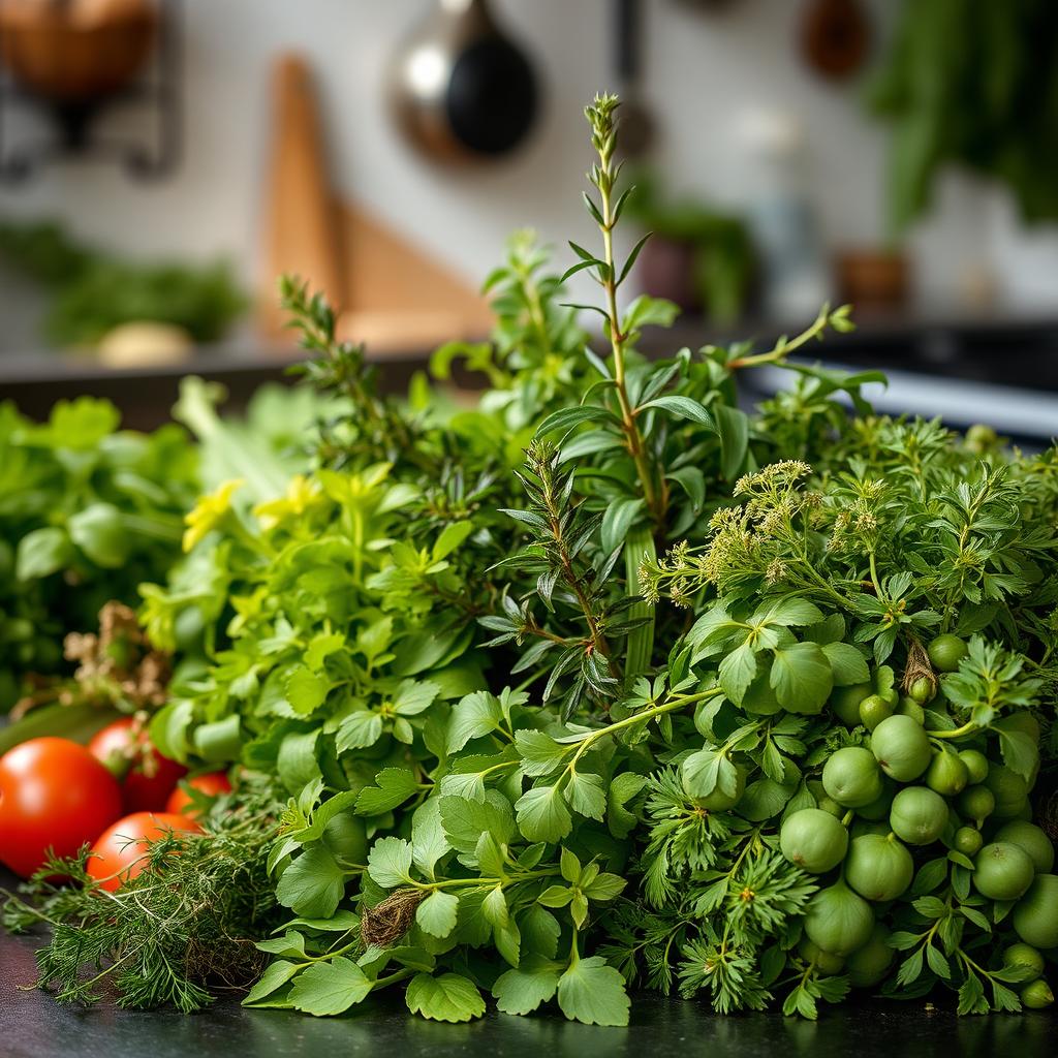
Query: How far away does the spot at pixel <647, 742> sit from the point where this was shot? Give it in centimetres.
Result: 81.8 cm or so.
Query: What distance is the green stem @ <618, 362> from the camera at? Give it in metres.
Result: That's 0.831 m.
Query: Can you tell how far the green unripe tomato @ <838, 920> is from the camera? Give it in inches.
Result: 29.8 in, roughly.
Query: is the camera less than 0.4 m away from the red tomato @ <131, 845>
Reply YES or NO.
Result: NO
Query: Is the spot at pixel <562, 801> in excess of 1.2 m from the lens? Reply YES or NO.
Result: NO
